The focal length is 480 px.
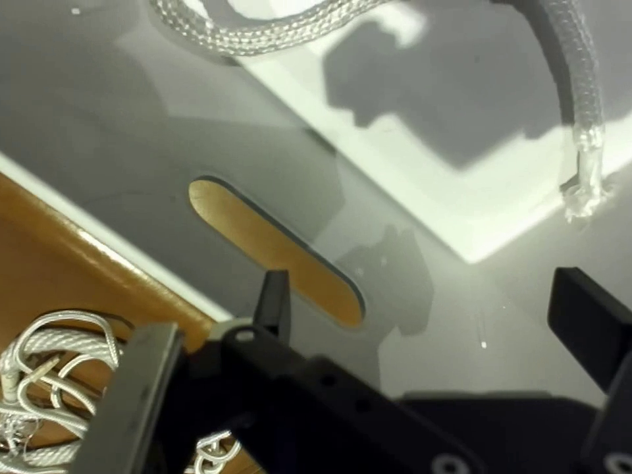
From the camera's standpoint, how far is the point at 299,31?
0.801 ft

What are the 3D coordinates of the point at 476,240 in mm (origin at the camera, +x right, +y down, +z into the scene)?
(102, 2, 302)

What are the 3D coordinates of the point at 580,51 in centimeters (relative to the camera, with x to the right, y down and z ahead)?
(13.3, -9.3, 23.7)

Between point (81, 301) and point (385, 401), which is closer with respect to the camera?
point (385, 401)

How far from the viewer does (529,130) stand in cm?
26.3

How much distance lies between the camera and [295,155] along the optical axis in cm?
27.1

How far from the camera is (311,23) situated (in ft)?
0.792

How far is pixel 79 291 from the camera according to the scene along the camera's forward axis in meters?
0.376

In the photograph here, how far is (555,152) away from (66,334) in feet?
1.252

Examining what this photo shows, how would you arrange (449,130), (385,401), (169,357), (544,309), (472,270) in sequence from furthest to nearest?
(472,270) > (449,130) > (544,309) > (169,357) > (385,401)

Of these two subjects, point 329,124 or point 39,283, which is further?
point 39,283

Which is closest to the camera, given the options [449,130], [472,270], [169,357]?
[169,357]

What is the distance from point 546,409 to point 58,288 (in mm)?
377

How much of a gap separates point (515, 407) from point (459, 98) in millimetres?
201

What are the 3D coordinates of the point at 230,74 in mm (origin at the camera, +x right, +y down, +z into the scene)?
(-47, -91, 271)

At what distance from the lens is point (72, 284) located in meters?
0.374

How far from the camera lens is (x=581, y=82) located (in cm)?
24.4

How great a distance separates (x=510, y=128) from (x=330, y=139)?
0.101m

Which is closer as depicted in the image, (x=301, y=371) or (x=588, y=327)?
(x=301, y=371)

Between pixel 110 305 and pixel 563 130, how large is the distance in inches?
13.22

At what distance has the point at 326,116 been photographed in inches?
10.86

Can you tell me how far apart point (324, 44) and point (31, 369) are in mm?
372

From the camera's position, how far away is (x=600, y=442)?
72 mm
